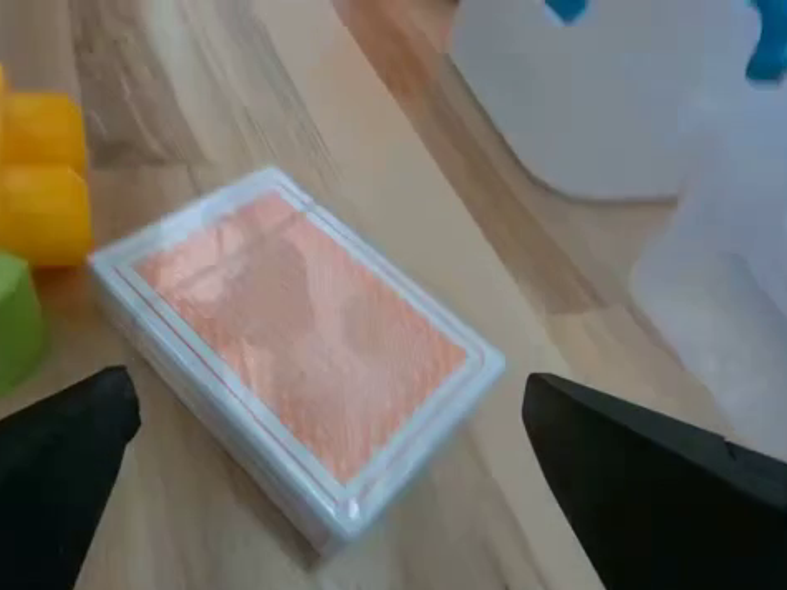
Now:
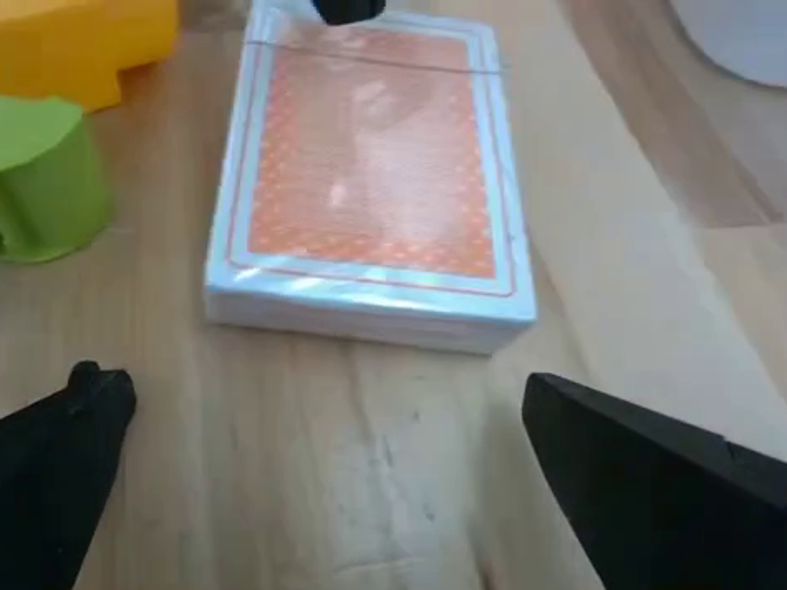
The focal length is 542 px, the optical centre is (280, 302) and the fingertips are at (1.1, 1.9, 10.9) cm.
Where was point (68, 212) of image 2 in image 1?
[8, 351]
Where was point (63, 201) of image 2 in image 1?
[3, 343]
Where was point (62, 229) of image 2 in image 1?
[0, 367]
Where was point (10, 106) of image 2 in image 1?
out of view
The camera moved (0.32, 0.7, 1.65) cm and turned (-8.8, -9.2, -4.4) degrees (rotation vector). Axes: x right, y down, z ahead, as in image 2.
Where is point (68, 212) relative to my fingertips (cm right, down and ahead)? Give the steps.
Same point in image 1: (8, 351)
Lens distortion: small
With the camera's turn undone = (8, 351) rotated by (8.8, 9.2, 4.4) degrees = (110, 251)
Disparity in x = 110 - 68 = 42 px
Pixels from centre = 110 - 280 = -170 px
Depth = (focal length * move right - pixels from centre * move ahead) / disparity = (542 * 0.32 - (-170) * 1.65) / 42 = (173.44 - (-280.5)) / 42 = 453.94 / 42 = 10.8 cm
Right of the camera = (x - centre x) * depth / focal length = (68 - 280) * 10.8 / 542 = -4.2 cm
Down from the camera = (y - centre y) * depth / focal length = (212 - 302) * 10.8 / 542 = -1.8 cm
Offset = (right, down, depth) - fingertips = (-4.2, -1.8, 10.8) - (1.1, 1.9, 10.9) = (-5.3, -3.7, -0.1) cm
If I closed now, would that point be between the fingertips? no
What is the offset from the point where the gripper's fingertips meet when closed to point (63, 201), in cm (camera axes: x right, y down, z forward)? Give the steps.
Same point in image 1: (3, 343)
Lens distortion: small
With the camera's turn undone = (3, 343) rotated by (8.8, 9.2, 4.4) degrees = (106, 243)
Disparity in x = 106 - 63 = 43 px
Pixels from centre = 106 - 280 = -174 px
Depth = (focal length * move right - pixels from centre * move ahead) / disparity = (542 * 0.32 - (-174) * 1.65) / 43 = (173.44 - (-287.1)) / 43 = 460.54 / 43 = 10.7 cm
Right of the camera = (x - centre x) * depth / focal length = (63 - 280) * 10.7 / 542 = -4.3 cm
Down from the camera = (y - centre y) * depth / focal length = (201 - 302) * 10.7 / 542 = -2.0 cm
Offset = (right, down, depth) - fingertips = (-4.3, -2.0, 10.7) - (1.1, 1.9, 10.9) = (-5.4, -3.9, -0.2) cm
If I closed now, would that point be between the fingertips? no
